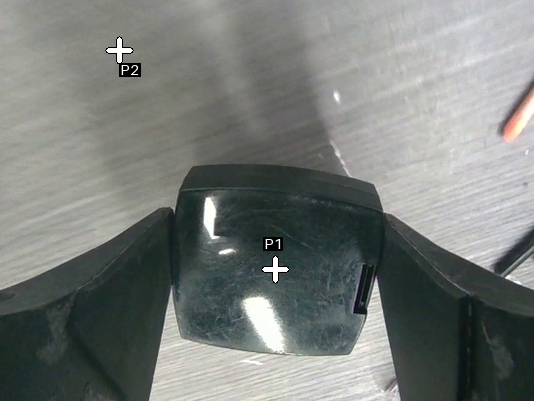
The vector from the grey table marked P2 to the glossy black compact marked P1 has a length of 9.4 cm.
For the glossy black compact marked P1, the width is 6.4 cm.
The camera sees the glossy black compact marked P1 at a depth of 13.1 cm.
